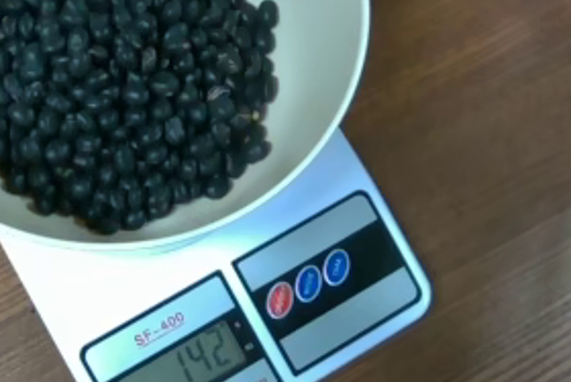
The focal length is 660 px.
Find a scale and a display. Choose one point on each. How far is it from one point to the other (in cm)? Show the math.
Scale: pixel (202, 329), depth ≈ 27.8 cm
Display: pixel (176, 374), depth ≈ 27.6 cm
Offset in the image plane ≈ 2.1 cm
Depth offset = 27.8 − 27.6 = 0.2 cm
Total distance = √(offset in the image plane² + depth offset²) = √(2.1² + 0.2²) = 2.1 cm
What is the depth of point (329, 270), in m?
0.286
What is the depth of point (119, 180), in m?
0.255
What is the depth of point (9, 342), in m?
0.291
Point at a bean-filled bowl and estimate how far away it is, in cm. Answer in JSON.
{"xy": [107, 41], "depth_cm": 25.8}
